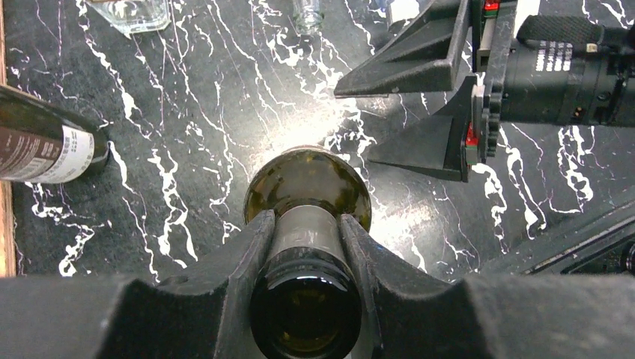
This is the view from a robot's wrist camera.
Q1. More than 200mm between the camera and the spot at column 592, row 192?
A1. Yes.

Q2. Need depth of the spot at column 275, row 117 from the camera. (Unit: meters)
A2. Roughly 0.370m.

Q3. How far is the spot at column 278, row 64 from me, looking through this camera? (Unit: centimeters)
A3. Roughly 37.2cm.

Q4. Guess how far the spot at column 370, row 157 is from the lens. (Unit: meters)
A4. Roughly 0.293m.

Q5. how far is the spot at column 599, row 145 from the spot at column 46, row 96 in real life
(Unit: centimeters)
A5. Roughly 65.4cm.

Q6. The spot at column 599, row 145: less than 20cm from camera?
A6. No.

